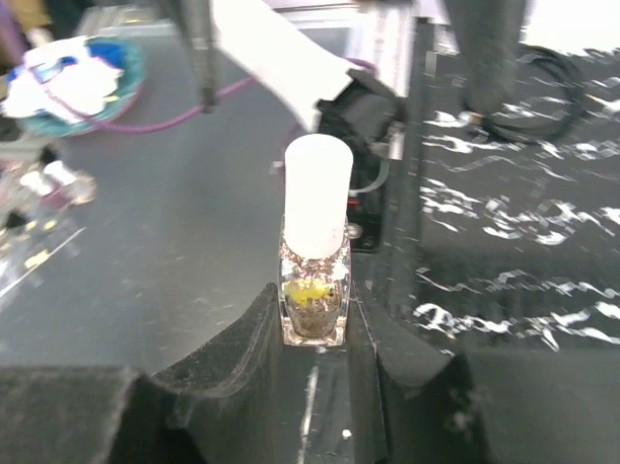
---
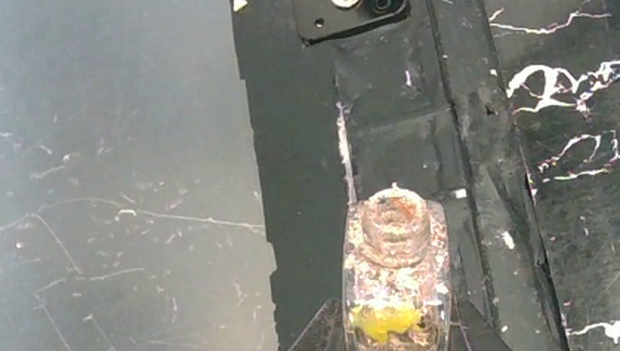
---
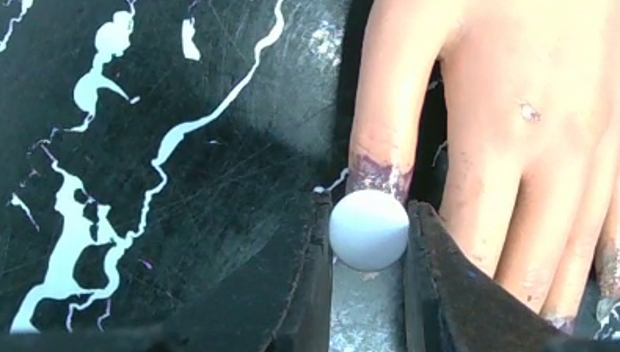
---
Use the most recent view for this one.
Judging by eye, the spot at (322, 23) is 18.9 centimeters from the camera.
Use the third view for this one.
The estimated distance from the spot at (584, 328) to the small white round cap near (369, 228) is 12.0 centimeters.
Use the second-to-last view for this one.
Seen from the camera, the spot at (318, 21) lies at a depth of 40.1 centimeters.
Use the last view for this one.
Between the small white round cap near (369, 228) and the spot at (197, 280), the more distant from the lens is the spot at (197, 280).
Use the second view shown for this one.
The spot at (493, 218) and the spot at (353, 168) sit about 8.4 centimeters from each other.
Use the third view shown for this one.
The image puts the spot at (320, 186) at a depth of 19.7 centimeters.
